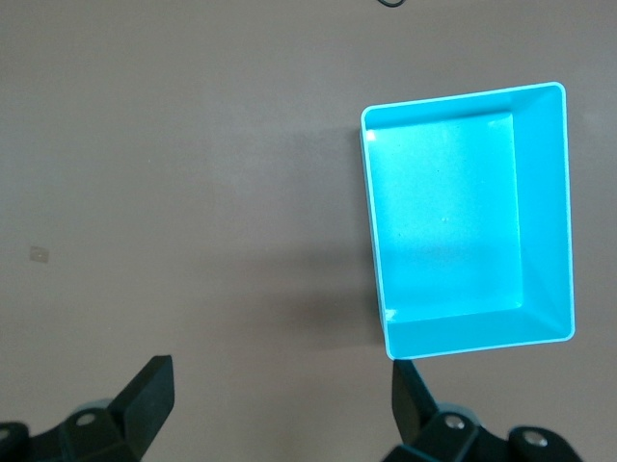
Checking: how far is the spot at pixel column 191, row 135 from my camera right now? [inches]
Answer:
Depth: 21.3 inches.
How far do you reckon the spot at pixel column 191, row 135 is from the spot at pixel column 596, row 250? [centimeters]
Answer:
approx 62.6 centimeters
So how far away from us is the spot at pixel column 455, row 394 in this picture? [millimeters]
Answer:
It's roughly 587 millimeters from the lens.
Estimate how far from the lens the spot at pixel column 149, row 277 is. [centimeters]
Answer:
I'd estimate 56.9 centimeters.
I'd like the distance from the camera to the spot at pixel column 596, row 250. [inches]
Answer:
The spot at pixel column 596, row 250 sits about 21.9 inches away.
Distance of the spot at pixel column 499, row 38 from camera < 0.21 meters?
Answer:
No.
